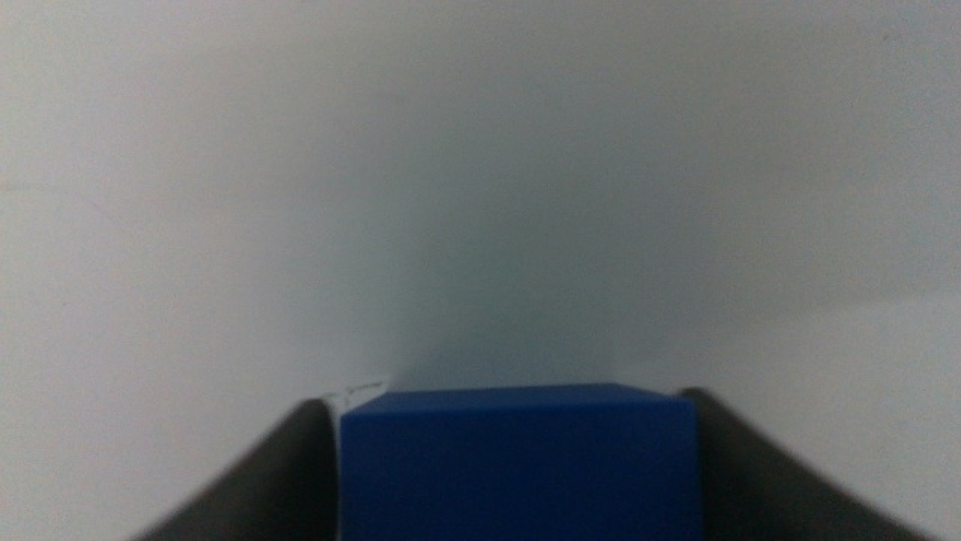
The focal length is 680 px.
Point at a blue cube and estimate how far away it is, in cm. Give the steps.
Position in the image: (526, 463)
Edges: (341, 462), (697, 462)
Apparent size = 697 - 341 = 356 px
Physical size ~ 5.3 cm
Distance from the camera = focal length * physical size / apparent size = 680 * 5.3 / 356 = 10.1 cm
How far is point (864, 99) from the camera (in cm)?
16.2
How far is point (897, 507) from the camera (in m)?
0.15
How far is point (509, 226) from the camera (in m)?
0.16
